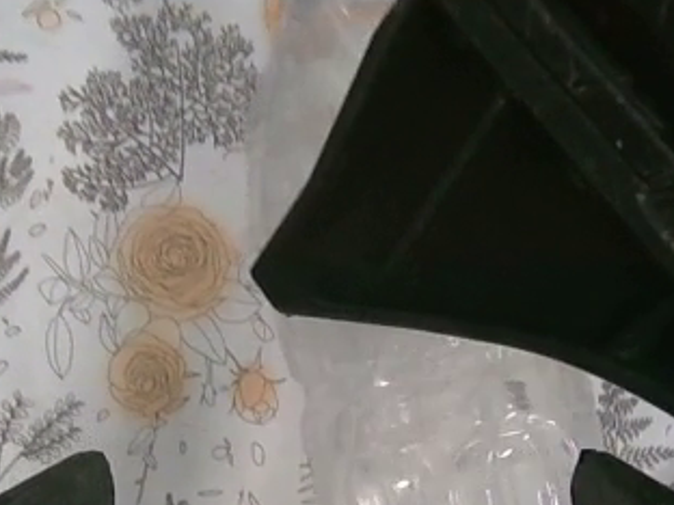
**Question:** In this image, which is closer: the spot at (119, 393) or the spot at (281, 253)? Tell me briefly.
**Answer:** I'd say the spot at (281, 253).

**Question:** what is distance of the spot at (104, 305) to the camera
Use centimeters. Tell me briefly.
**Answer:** Depth: 29.0 cm.

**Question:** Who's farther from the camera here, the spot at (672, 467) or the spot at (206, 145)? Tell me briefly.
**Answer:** My answer is the spot at (672, 467).

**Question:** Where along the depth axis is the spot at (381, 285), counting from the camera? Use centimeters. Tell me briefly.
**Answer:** Maybe 15.9 cm.

